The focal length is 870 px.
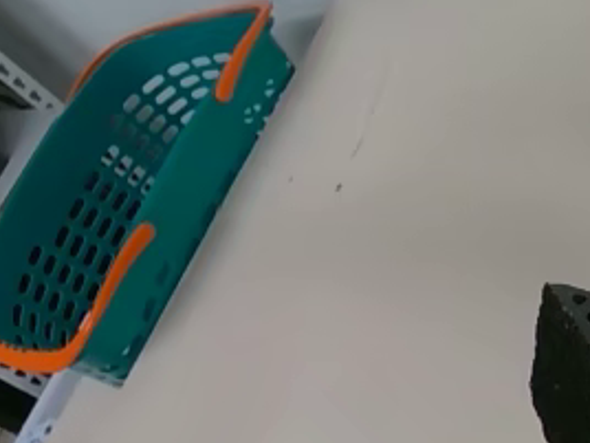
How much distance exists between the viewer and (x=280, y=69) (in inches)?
31.19

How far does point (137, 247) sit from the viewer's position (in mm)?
690

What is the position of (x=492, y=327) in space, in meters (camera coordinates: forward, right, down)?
(0.494, 0.114, 0.061)

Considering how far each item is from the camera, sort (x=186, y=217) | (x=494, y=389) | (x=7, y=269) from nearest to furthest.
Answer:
(x=494, y=389) < (x=186, y=217) < (x=7, y=269)

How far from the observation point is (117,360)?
709 millimetres

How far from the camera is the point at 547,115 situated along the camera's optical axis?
1.843 ft

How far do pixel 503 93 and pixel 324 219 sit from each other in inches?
6.08

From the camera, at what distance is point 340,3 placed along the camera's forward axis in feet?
2.650

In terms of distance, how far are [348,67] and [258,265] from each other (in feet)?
0.624

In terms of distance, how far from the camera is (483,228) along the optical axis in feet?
1.782

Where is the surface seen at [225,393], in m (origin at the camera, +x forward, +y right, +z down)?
(0.612, -0.050, 0.123)

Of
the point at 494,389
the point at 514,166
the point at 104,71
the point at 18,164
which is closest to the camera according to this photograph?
the point at 494,389

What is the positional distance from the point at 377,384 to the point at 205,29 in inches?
18.91

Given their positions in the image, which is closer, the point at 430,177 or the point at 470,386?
the point at 470,386

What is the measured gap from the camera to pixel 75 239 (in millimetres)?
926

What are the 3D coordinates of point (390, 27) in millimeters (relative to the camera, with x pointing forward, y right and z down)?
(732, 79, -157)

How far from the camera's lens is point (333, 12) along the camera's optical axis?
2.637ft

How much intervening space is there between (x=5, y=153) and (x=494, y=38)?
3.056 feet

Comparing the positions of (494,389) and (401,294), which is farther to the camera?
(401,294)

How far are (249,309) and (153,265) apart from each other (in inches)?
4.14

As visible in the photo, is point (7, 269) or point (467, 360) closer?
point (467, 360)

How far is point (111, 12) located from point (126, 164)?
0.333 metres

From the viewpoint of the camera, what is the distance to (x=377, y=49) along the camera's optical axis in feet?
2.386
